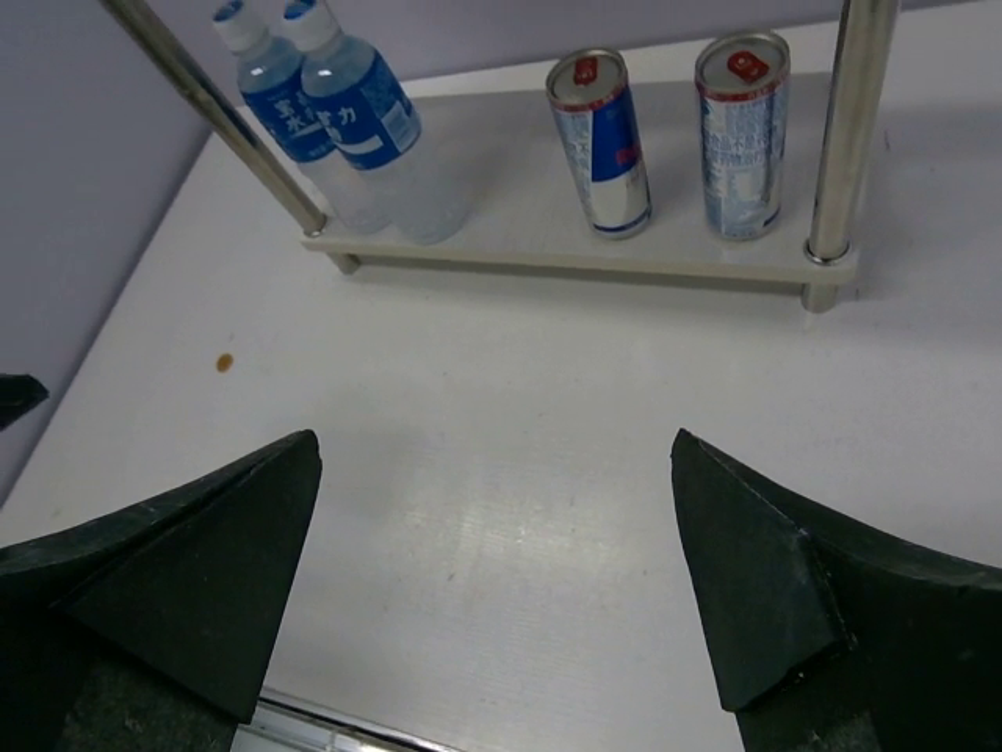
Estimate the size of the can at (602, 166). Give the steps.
Physical size ≈ 13.8 cm
Edges: (580, 50), (617, 238)
Apparent size = √((617 − 580)² + (238 − 50)²) = 192 px
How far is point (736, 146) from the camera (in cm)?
36.7
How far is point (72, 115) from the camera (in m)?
0.733
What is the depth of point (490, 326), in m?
0.568
